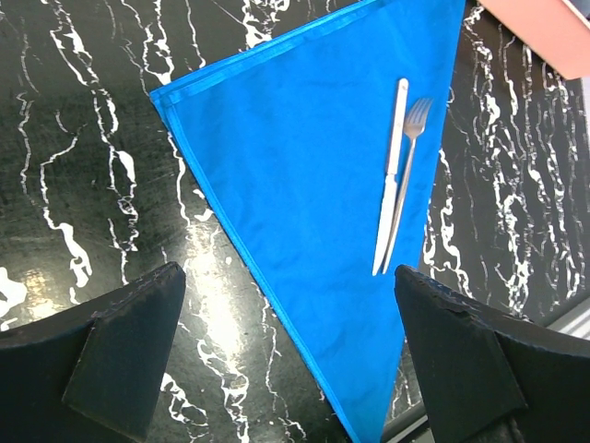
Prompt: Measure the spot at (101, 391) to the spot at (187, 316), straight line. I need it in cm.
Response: Approximately 25.3 cm.

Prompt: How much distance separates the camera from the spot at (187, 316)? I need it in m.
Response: About 0.327 m.

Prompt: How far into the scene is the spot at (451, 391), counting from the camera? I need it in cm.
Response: Depth: 9.8 cm.

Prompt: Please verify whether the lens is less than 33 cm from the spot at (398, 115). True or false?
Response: false

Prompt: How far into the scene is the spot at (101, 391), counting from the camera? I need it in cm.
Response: The depth is 8.3 cm.

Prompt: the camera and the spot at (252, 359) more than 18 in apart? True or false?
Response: false

